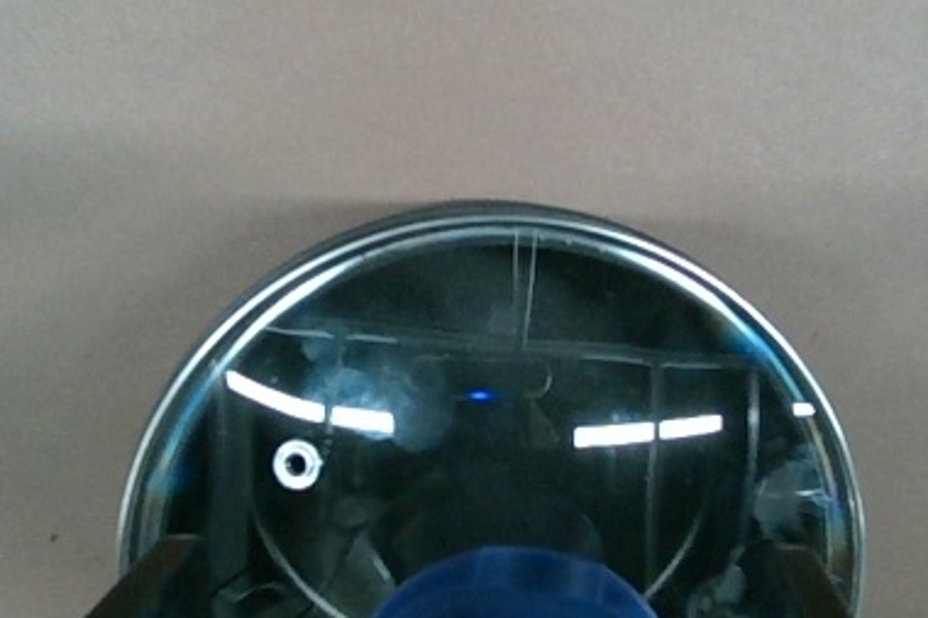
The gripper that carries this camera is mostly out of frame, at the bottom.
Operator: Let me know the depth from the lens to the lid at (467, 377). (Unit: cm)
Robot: 22.4 centimeters
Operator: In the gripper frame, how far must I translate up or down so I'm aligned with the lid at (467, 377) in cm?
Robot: 2.5 centimeters up
